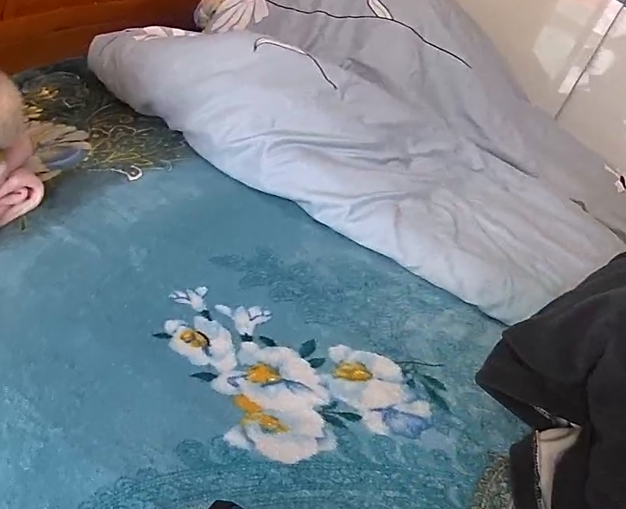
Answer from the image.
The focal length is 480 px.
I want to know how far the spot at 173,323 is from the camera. Its depth is about 402mm.
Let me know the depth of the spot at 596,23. That's 1317mm.
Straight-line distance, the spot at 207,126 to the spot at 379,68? It's about 404mm.
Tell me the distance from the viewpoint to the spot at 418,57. I'd say 870mm.
